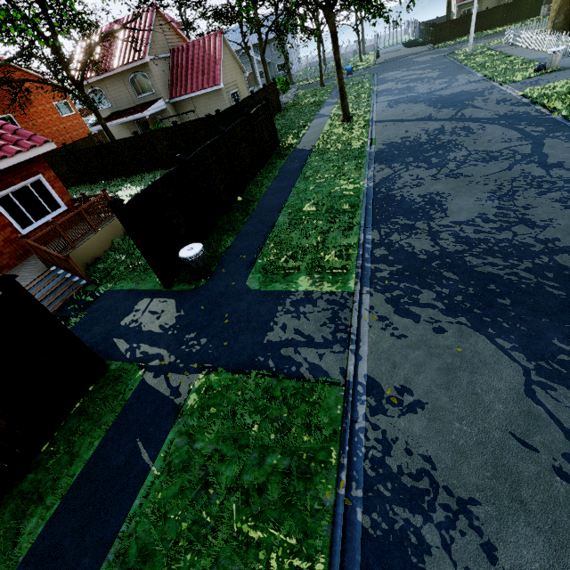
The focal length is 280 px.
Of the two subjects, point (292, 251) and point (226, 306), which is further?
point (292, 251)

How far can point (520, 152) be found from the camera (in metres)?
9.39

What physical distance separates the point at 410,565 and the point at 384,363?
8.14 ft

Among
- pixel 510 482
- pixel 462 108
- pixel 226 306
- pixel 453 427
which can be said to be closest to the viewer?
pixel 510 482

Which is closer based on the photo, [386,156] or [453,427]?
[453,427]

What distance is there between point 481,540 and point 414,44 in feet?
202

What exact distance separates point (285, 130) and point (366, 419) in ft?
65.6

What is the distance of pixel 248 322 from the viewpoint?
20.5ft

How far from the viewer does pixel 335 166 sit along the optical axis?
491 inches

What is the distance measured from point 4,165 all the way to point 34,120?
29469 mm

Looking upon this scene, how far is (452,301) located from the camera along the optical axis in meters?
5.48

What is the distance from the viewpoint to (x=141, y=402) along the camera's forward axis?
5.31 m

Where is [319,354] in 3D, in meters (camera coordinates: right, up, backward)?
(0.63, -1.29, -5.27)

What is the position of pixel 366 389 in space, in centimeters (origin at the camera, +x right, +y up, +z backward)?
(132, -169, -461)

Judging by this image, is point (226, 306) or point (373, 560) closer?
point (373, 560)

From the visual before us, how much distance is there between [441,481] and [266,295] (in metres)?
4.62

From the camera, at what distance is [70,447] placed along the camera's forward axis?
16.1ft

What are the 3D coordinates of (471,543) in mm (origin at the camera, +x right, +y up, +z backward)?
(1982, -2748, -3027)

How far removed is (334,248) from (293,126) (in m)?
16.3

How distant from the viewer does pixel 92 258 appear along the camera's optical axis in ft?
34.0

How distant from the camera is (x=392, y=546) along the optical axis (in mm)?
3164

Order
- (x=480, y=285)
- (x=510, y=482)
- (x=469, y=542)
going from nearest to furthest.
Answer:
(x=469, y=542), (x=510, y=482), (x=480, y=285)

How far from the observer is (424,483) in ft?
11.5
